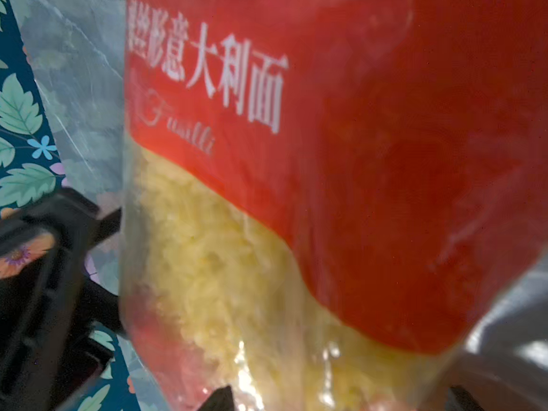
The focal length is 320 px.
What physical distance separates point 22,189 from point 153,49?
1.733 feet

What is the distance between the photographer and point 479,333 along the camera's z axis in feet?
0.295

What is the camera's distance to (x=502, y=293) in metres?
0.081

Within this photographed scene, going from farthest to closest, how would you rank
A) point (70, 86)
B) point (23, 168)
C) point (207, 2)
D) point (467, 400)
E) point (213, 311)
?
point (23, 168), point (70, 86), point (213, 311), point (207, 2), point (467, 400)

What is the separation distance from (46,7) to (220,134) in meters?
0.377

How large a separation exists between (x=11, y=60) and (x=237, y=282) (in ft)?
1.976

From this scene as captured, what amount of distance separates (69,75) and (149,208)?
307mm

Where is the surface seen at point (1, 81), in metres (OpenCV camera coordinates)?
(-0.372, -0.161, 0.539)

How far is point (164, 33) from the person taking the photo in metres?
0.107

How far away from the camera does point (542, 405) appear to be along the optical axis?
79 millimetres

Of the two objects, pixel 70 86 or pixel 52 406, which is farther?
pixel 70 86

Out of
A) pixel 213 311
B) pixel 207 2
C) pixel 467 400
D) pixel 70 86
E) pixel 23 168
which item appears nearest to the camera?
pixel 467 400

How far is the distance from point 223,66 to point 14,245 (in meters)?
0.094

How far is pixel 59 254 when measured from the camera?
0.125 metres

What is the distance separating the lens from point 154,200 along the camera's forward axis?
0.123 m

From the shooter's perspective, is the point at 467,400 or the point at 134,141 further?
the point at 134,141

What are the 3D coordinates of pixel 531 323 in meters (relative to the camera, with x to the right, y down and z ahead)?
(0.074, 0.032, 0.078)

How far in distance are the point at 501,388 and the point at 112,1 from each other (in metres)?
0.302

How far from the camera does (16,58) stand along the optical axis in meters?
0.551

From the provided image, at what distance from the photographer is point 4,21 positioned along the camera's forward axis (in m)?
0.548

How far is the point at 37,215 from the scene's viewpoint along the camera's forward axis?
12.4 centimetres

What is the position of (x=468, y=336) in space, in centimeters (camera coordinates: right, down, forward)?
(6.2, 3.9, 9.0)

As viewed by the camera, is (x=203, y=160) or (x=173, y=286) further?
(x=173, y=286)
